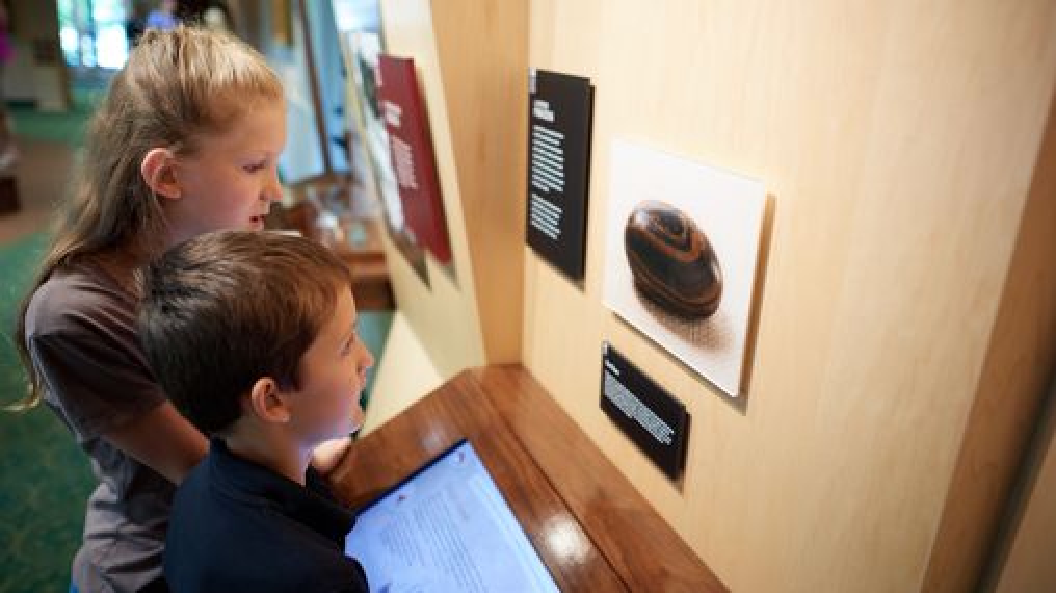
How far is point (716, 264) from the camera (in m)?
0.883
